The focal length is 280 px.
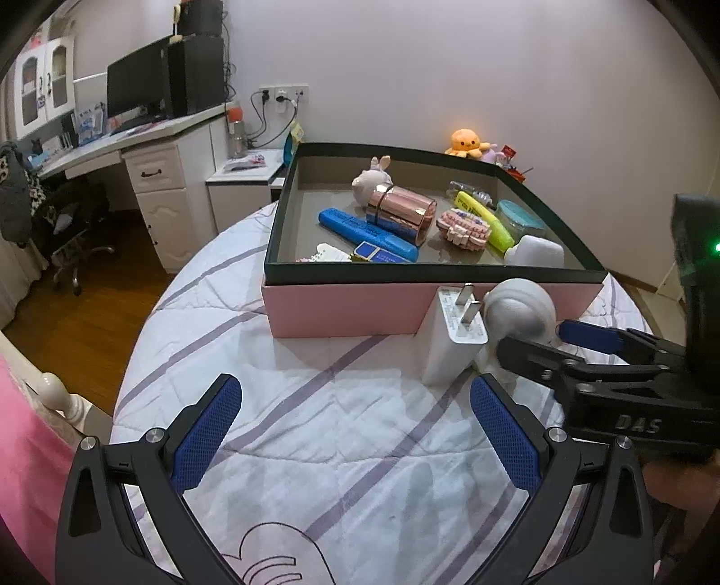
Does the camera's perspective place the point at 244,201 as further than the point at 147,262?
No

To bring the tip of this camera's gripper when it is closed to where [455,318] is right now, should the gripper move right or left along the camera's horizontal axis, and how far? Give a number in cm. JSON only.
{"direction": "right", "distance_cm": 5.3}

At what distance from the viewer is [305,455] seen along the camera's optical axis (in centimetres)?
12.0

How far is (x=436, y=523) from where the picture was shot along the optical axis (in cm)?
9.7

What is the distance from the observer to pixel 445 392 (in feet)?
0.502

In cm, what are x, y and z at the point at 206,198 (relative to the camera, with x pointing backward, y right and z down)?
(-102.9, -63.3, -42.0)

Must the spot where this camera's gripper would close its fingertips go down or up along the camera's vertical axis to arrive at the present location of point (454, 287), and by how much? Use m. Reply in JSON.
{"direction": "up", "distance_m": 0.040}

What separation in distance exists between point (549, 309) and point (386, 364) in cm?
10.2

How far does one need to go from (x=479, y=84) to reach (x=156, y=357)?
1467 millimetres

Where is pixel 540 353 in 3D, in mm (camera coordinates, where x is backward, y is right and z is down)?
(-109, 90, 28)

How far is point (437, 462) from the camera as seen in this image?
122 mm

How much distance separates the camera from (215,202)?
1058 millimetres

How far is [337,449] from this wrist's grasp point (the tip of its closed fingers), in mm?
43

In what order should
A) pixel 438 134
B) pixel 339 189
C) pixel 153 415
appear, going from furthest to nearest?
pixel 438 134
pixel 339 189
pixel 153 415

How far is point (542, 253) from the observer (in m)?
0.178

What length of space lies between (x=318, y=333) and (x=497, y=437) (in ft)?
0.388

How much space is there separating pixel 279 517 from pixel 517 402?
155 mm

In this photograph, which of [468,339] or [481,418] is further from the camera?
[468,339]

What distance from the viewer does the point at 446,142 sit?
1154 mm

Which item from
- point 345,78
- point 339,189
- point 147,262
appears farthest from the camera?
point 147,262

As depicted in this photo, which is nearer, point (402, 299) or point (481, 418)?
point (481, 418)

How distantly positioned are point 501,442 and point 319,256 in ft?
0.486

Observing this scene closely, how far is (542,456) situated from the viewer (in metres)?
0.055

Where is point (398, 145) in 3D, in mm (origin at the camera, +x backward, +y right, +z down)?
(-1193, 221, -728)

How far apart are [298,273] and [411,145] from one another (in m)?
1.310

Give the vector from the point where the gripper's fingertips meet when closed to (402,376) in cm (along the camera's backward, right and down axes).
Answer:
(-2.9, 3.0, 1.3)

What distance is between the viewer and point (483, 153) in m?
1.016
